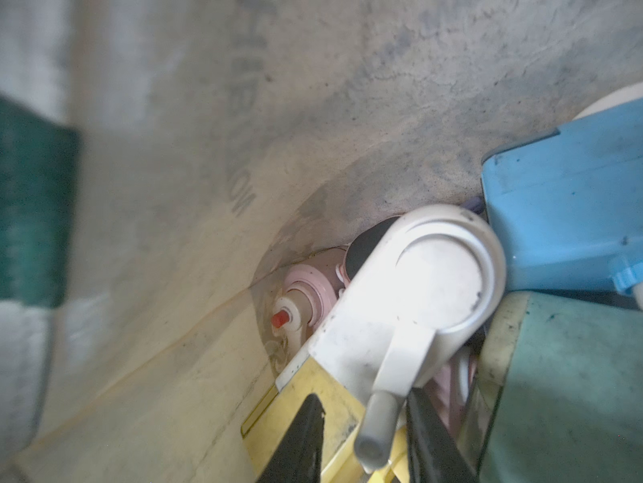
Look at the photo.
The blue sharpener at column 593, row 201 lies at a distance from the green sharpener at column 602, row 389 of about 6.3 cm.
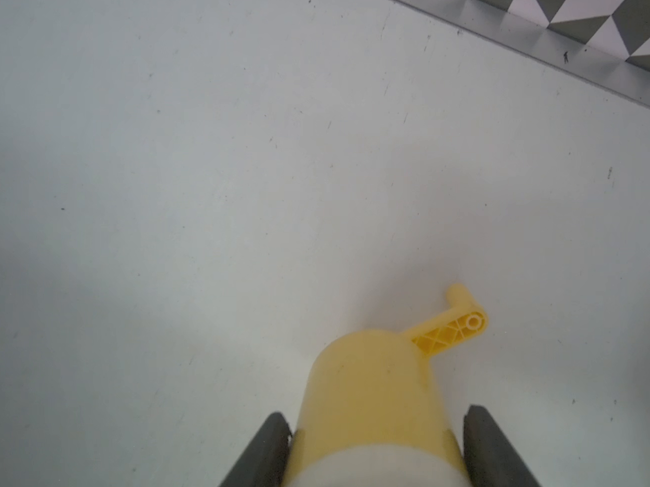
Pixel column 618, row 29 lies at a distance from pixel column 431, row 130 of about 12.9 cm.
